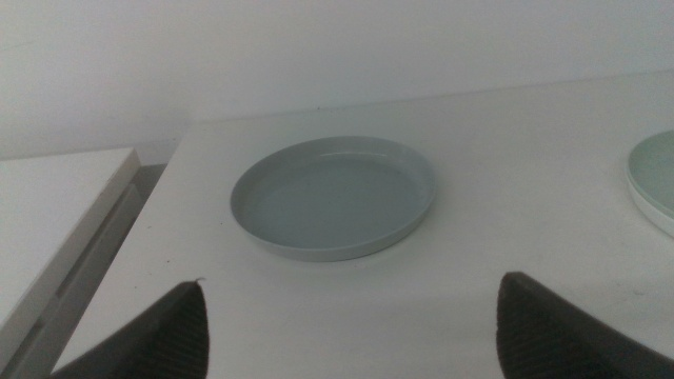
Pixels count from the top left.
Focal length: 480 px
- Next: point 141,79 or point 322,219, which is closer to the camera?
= point 322,219
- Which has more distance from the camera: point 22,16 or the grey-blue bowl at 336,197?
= point 22,16
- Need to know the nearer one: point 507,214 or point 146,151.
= point 507,214
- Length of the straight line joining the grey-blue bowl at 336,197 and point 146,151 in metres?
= 0.331
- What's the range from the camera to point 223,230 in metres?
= 0.417
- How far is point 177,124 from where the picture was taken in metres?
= 0.619
